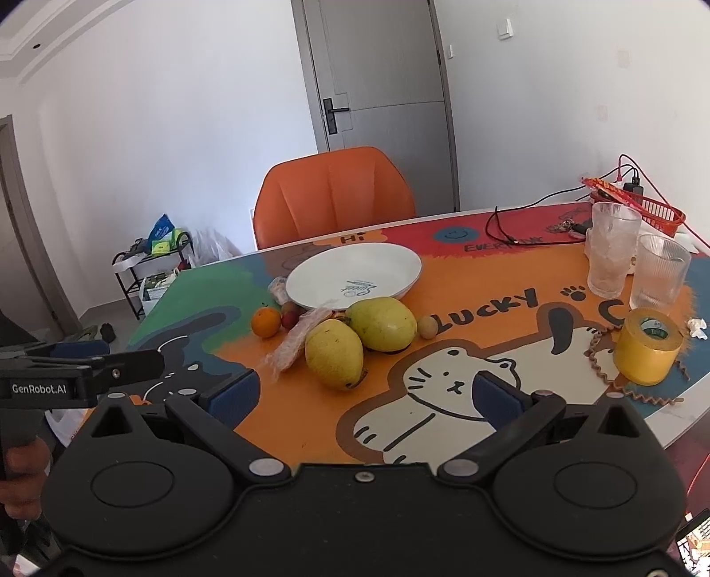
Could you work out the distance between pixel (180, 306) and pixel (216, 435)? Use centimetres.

60.4

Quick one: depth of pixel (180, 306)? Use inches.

22.6

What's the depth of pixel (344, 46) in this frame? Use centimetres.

161.4

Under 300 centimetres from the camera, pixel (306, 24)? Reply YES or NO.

YES

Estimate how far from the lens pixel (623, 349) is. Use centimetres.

27.4

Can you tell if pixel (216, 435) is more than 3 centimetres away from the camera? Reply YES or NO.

YES

